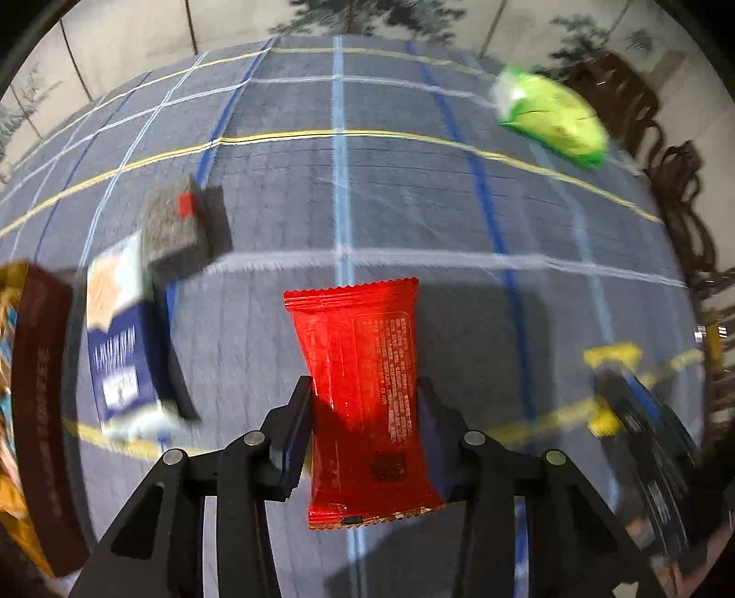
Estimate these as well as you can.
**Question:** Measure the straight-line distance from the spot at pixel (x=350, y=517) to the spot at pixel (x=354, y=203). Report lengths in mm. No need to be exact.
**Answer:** 171

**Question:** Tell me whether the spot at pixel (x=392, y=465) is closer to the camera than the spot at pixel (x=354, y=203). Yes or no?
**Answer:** Yes.

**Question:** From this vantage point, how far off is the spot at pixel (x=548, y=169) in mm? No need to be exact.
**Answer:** 221

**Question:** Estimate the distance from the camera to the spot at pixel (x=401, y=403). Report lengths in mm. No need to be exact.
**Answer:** 104

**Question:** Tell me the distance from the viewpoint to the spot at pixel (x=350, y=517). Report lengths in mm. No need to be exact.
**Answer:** 88

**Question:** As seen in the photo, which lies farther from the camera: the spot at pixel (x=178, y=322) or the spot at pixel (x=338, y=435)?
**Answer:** spot at pixel (x=178, y=322)

